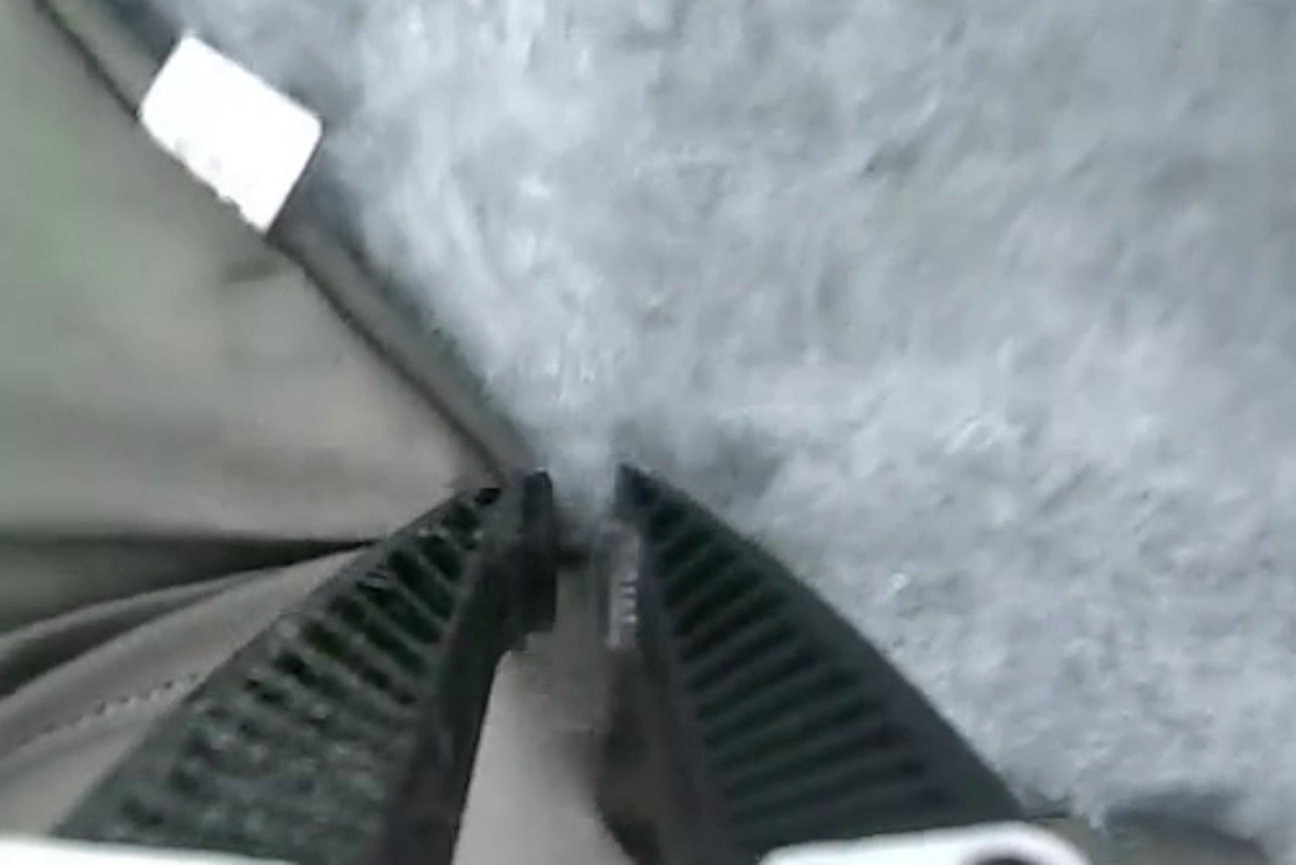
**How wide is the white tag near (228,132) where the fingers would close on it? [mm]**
12 mm, roughly.

